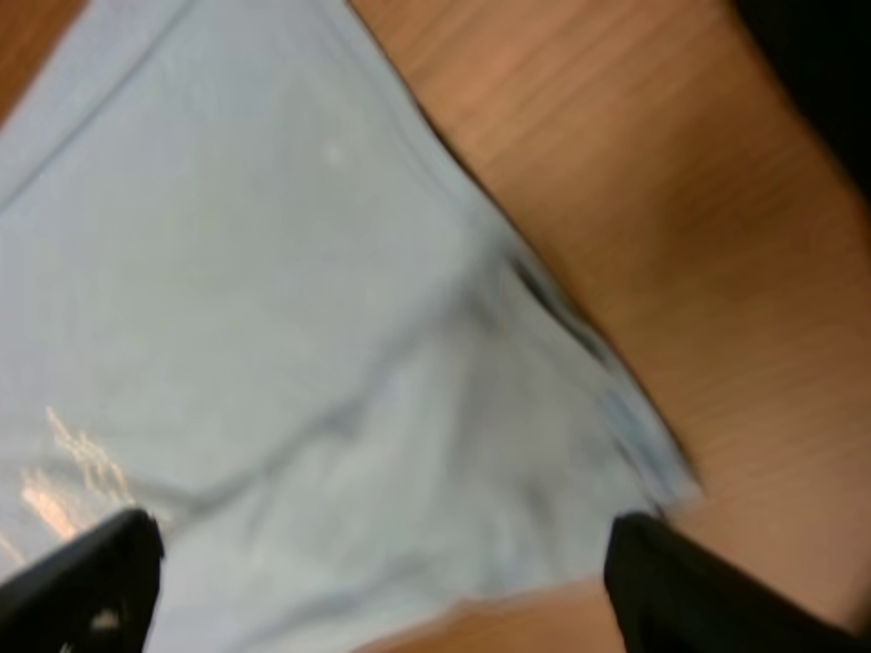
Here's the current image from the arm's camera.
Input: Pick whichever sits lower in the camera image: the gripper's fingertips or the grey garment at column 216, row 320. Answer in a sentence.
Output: In the camera image, the gripper's fingertips appear lower than the grey garment at column 216, row 320.
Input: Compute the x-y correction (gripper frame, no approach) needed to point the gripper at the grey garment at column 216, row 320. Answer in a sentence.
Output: Move 3.1 inches to the left and 1.6 inches down.
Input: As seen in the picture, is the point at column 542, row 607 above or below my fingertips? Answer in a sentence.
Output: In the picture, the point at column 542, row 607 is below the fingertips.
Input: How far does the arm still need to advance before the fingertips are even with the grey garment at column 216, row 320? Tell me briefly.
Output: Close to 6.9 inches.
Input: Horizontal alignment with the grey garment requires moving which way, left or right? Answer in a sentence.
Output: The answer is left.
